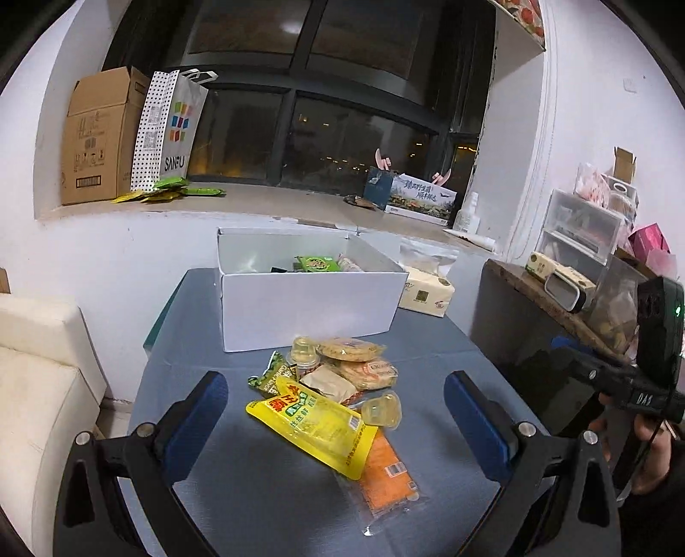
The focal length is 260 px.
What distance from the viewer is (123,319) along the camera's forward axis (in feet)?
1.748

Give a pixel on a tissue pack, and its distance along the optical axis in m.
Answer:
[426, 294], 0.536 m

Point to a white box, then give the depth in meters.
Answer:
(308, 305), 0.357 meters

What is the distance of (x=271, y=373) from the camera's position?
11.10 inches

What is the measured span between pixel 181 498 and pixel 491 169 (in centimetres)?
116.1

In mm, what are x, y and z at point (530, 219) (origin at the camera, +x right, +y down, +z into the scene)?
(657, -264, 693)

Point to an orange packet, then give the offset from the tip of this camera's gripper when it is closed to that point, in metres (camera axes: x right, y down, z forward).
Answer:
[388,473], offset (0.051, 0.141, 0.086)

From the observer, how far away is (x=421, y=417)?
305 millimetres

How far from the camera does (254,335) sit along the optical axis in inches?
13.48

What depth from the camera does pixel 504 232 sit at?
29.87 inches

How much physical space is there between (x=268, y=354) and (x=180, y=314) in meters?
0.175

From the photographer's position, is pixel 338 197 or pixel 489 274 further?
pixel 338 197

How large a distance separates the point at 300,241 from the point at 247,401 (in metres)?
0.338

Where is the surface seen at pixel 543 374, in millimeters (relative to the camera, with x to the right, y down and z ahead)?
(1062, 401, 1006)

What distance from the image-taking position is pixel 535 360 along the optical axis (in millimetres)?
1078

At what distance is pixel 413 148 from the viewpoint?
105.6 centimetres

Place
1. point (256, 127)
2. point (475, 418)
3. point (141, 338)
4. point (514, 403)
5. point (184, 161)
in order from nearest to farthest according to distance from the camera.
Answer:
point (475, 418)
point (514, 403)
point (141, 338)
point (184, 161)
point (256, 127)

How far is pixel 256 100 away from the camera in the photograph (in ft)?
2.609

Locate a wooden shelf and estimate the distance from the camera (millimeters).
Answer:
(543, 295), 555 millimeters

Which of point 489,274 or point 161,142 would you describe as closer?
point 161,142

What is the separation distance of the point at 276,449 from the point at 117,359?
0.702 metres

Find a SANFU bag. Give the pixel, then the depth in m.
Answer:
(171, 132), 0.587 m

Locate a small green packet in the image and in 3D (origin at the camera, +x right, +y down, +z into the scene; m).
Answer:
(274, 376), at (-0.070, 0.090, 0.281)
